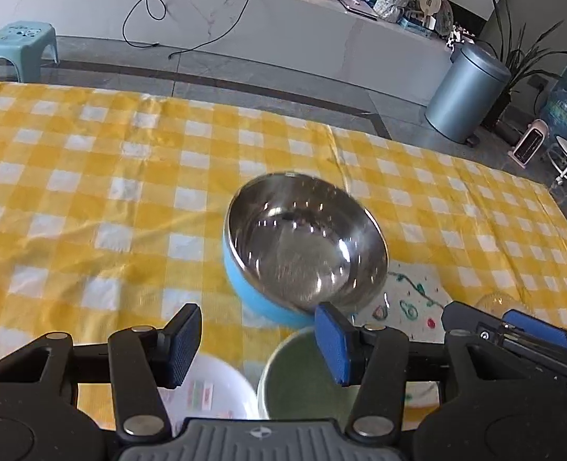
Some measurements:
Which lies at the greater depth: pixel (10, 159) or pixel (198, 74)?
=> pixel (198, 74)
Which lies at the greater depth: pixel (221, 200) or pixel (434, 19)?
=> pixel (434, 19)
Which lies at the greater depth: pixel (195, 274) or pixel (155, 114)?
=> pixel (155, 114)
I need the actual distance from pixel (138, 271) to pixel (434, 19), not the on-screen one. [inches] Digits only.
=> 69.5
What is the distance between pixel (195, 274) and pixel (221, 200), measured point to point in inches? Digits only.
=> 3.6
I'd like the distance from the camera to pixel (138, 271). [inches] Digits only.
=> 12.0
